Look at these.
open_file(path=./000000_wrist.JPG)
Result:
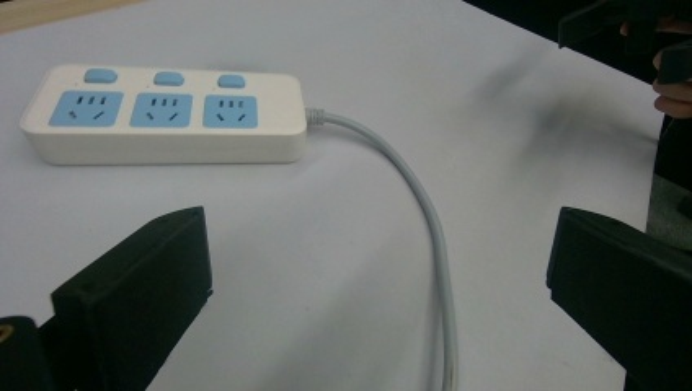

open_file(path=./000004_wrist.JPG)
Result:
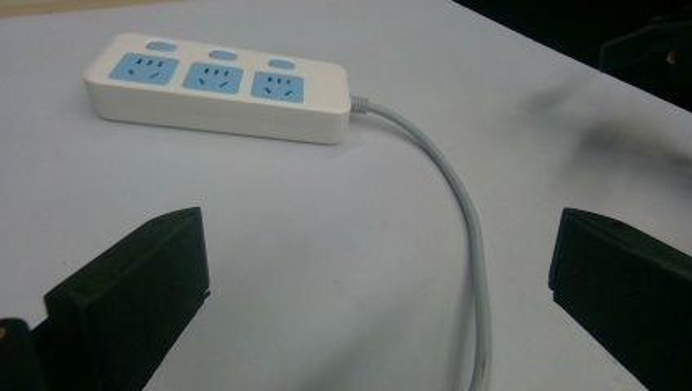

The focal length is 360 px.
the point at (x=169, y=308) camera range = 0.073 m
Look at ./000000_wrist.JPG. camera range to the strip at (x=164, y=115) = 0.226 m
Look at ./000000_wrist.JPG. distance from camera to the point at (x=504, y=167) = 0.303 m
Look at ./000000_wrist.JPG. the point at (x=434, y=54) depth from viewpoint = 0.402 m
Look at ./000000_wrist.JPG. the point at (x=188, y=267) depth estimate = 0.079 m
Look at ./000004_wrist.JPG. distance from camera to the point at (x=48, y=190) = 0.190 m
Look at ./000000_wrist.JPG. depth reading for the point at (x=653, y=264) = 0.063 m
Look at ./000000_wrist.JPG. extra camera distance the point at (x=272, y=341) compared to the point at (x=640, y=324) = 0.118 m
